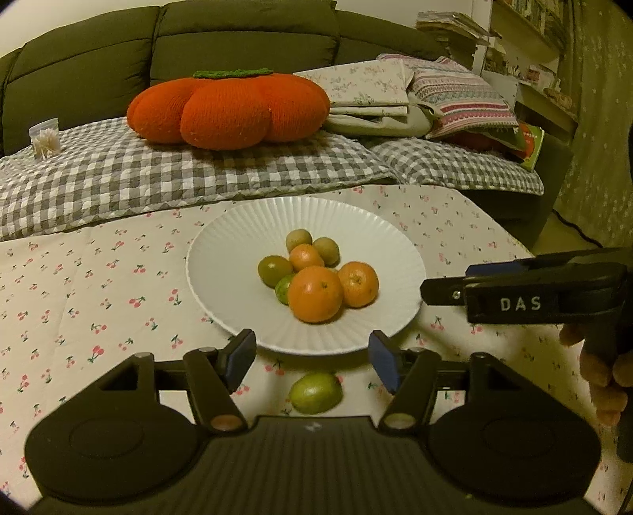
As for the point at (205, 414) and the point at (194, 130), the farther away is the point at (194, 130).
Looking at the point at (173, 182) and the point at (512, 298), the camera sits closer to the point at (512, 298).
The direct distance between the point at (457, 167) and the point at (512, 298) works out to 0.526 metres.
The distance from the camera to the point at (457, 167) is 0.548 metres.
The distance of the point at (205, 414) from the point at (194, 130) is about 0.379 metres.
Relative to the camera, the point at (87, 181) sits at a depth of 0.315 metres.
